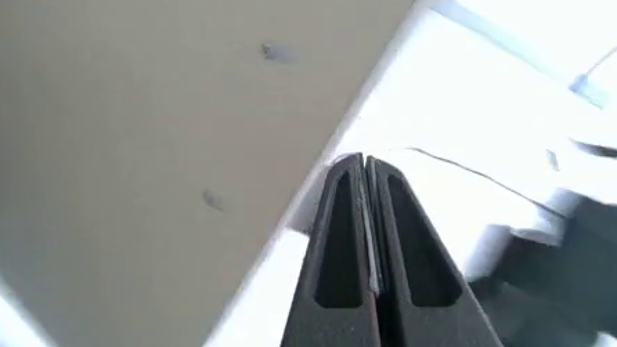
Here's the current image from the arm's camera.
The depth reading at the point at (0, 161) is 50 cm.
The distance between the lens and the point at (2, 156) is 50 cm.
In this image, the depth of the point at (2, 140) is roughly 48 cm.
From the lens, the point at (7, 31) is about 39 cm away.
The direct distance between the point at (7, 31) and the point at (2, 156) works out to 17 cm.
